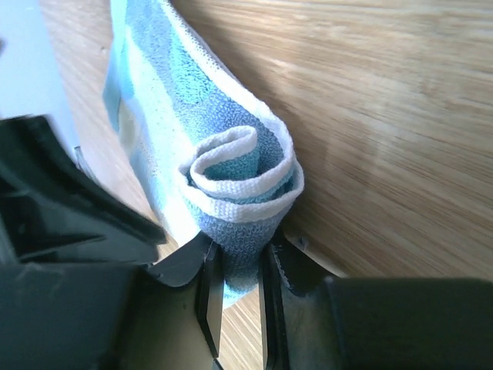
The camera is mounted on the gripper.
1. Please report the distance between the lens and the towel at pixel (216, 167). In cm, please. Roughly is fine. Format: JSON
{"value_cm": 11}
